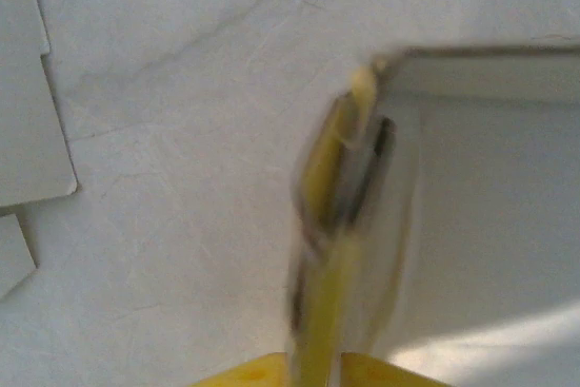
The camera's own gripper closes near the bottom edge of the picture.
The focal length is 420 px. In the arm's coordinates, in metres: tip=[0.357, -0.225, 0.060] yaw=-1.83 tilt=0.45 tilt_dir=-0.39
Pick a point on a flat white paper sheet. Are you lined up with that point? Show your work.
Flat white paper sheet: pixel (13, 103)
Going straight down, the gripper lands at: (306, 331)
Gap right in the picture ≈ -0.083 m
Gap up in the picture ≈ 0.068 m
Picture right, in the arm's axes = (cos(yaw), sin(yaw)) = (cos(-1.83), sin(-1.83)) = (-0.256, -0.967)
Picture up, in the arm's axes = (-sin(yaw), cos(yaw)) = (0.967, -0.256)
Move = gap right * picture right + gap up * picture up = -0.083 * (-0.256, -0.967) + 0.068 * (0.967, -0.256) = (0.087, 0.063) m
Goal = tip + move = (0.357, -0.225) + (0.087, 0.063) = (0.444, -0.162) m
Length of the move = sqrt(0.087^2 + 0.063^2) = 0.107 m
Lined up (within 0.02 m)? 0.107 >= 0.02, so no
